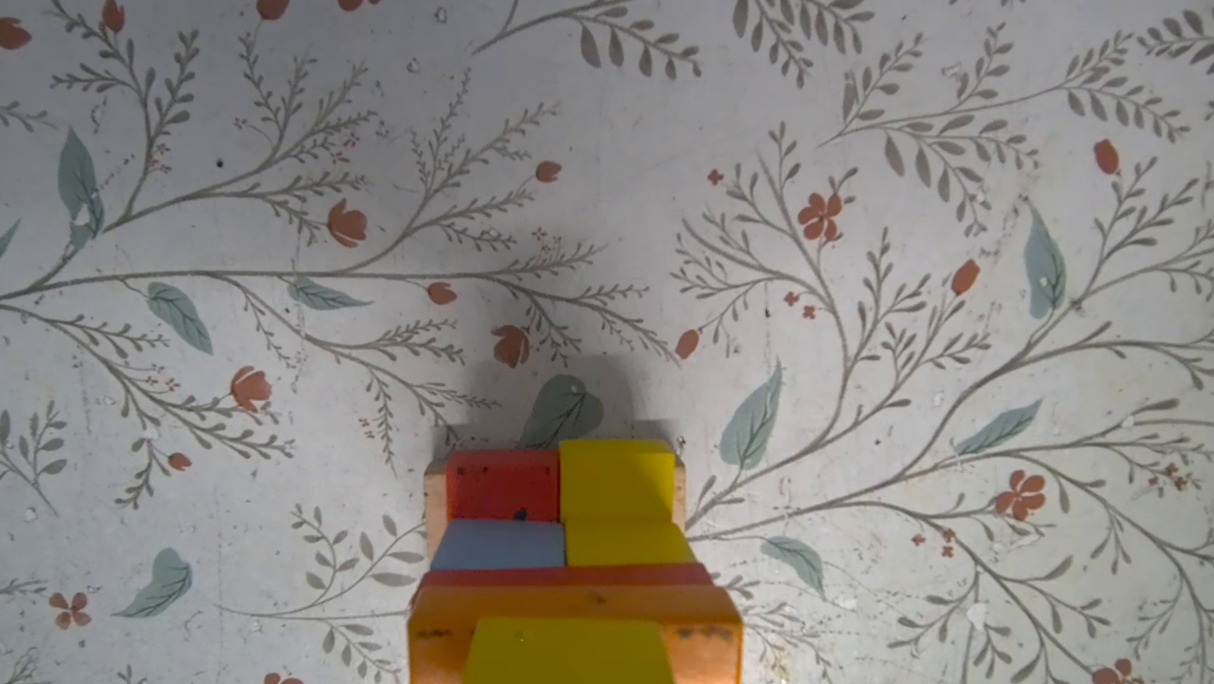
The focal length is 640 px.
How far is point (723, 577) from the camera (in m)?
0.203
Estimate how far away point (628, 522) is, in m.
0.161
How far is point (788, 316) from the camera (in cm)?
19.0
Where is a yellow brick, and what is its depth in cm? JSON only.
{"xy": [613, 472], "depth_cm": 16.5}
